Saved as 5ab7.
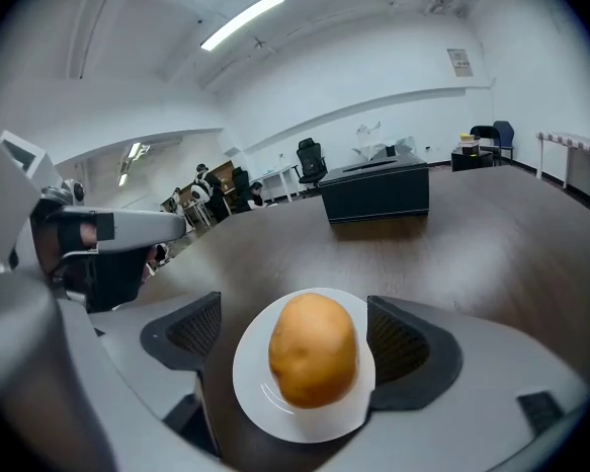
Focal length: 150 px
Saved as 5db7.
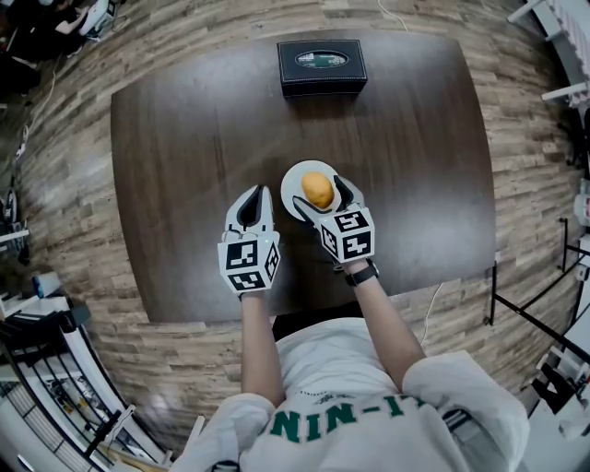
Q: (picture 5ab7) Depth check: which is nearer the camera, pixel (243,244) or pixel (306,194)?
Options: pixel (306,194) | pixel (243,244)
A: pixel (243,244)
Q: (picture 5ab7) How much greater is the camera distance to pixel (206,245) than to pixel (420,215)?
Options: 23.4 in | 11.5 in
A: 11.5 in
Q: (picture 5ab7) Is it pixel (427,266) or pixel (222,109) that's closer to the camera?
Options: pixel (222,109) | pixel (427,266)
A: pixel (427,266)
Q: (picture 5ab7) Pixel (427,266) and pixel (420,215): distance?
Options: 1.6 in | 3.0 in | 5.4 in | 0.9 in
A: 5.4 in
